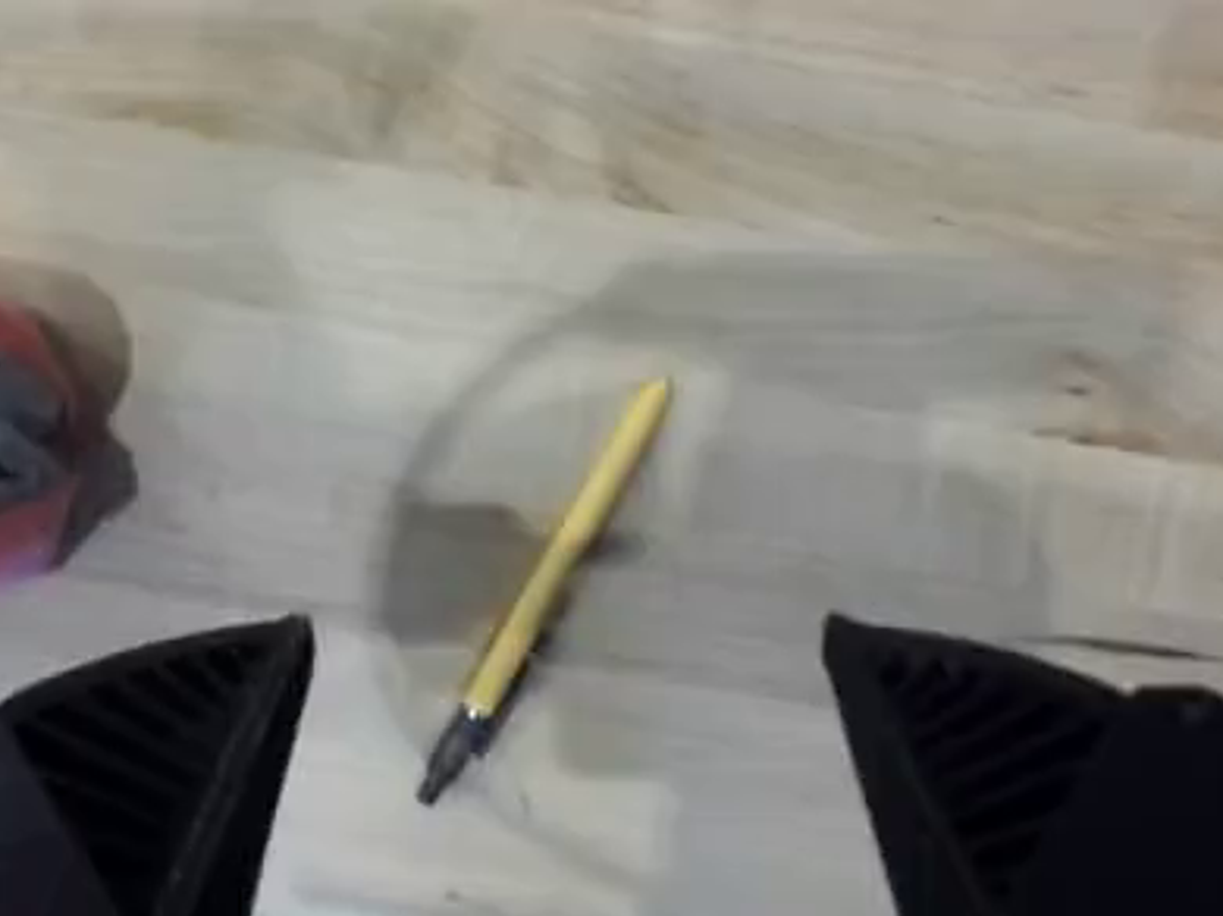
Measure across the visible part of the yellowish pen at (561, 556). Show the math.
Physical size ~ 14.8 cm
Edges: (427, 804), (658, 380)
Size in the image = sqrt((658 - 427)**2 + (804 - 380)**2) = 483 px
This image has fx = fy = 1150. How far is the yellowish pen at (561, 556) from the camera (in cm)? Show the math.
Distance = focal length * physical size / size in the image = 1150 * 14.8 / 483 = 35.2 cm
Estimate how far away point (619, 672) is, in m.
0.353
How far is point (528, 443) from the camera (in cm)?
34.3
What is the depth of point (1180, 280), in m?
0.333
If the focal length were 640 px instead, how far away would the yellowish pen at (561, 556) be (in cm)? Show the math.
Distance = focal length * physical size / size in the image = 640 * 14.8 / 483 = 19.6 cm
